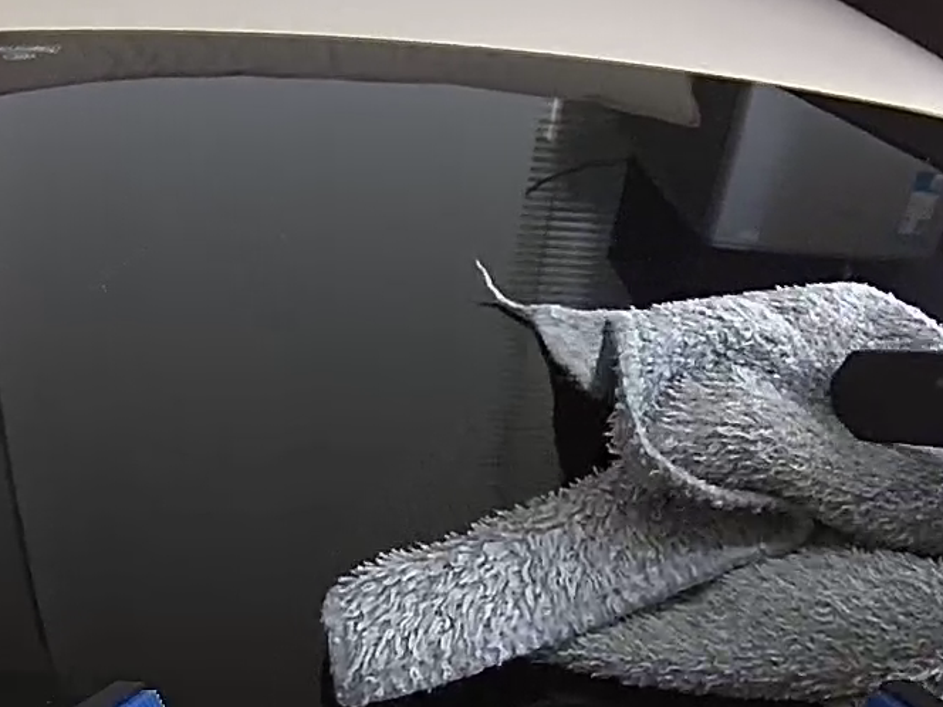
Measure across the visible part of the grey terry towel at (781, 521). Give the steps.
True size ≈ 8.6 cm
Endpoints: (771, 704), (795, 286)
Size in the image = √((795 - 771)² + (704 - 286)²) = 419 px
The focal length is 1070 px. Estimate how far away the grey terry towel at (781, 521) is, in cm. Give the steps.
Depth = focal length · true size / size in the image = 1070 · 8.6 / 419 = 22.0 cm
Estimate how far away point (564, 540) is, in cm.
20.6
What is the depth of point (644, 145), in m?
0.434
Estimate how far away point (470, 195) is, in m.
0.367
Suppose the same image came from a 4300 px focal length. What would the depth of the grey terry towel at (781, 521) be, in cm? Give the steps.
Depth = focal length · true size / size in the image = 4300 · 8.6 / 419 = 88.3 cm
